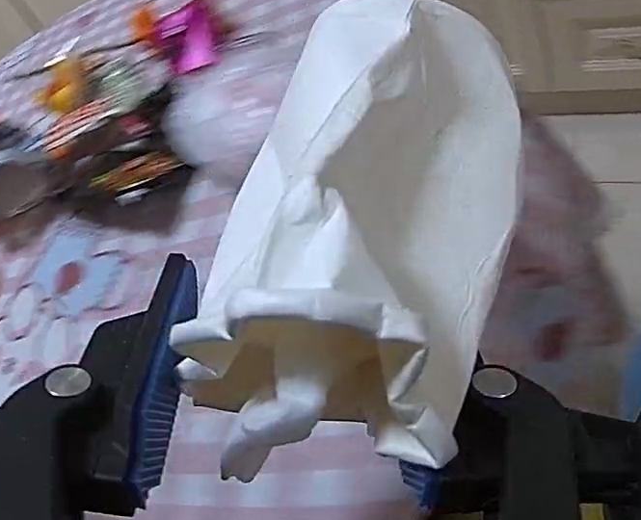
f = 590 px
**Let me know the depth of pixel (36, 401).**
3.0 in

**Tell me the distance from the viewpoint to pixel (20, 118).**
16.4 in

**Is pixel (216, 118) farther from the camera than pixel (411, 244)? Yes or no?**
yes

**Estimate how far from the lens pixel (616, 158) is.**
38.8 in

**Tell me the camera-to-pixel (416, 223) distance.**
3.3 in

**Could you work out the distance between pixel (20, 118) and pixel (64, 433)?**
16.5 in

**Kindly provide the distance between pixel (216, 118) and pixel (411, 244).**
7.2 in

